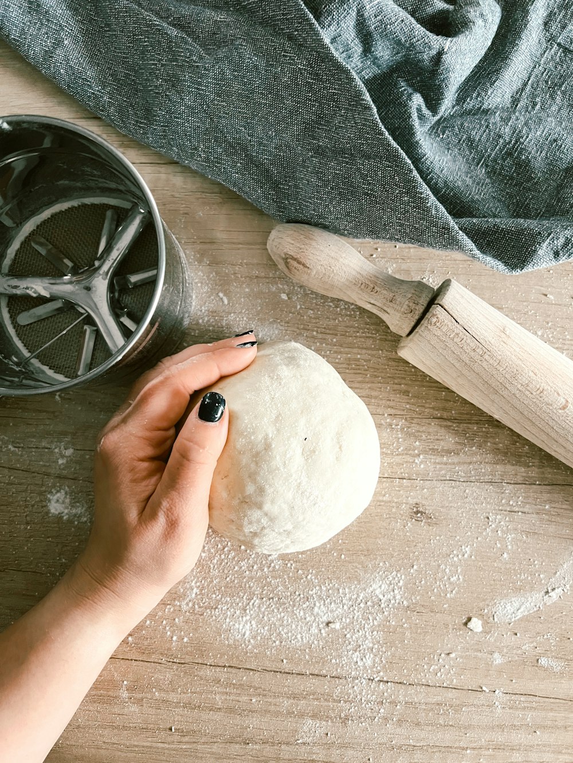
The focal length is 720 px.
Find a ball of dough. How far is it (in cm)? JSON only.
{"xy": [292, 453], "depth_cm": 36.4}
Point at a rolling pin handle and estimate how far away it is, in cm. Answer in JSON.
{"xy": [347, 275], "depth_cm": 39.2}
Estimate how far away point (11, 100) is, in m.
0.441
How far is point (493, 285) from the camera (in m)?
0.432
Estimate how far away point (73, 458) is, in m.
0.433
